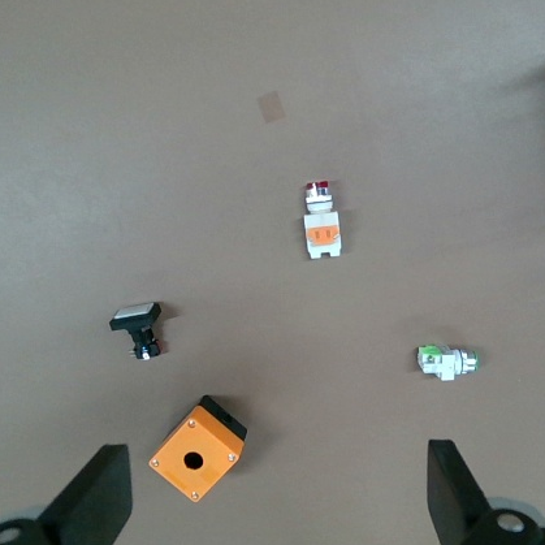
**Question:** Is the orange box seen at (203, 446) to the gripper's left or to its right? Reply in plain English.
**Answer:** Looks like left.

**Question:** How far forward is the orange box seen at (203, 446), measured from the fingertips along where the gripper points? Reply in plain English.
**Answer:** That'd be 37.6 cm.

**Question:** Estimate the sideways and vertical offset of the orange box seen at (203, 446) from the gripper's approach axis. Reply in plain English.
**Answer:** It's 11.2 cm to the left and 17.4 cm down in the gripper's frame.

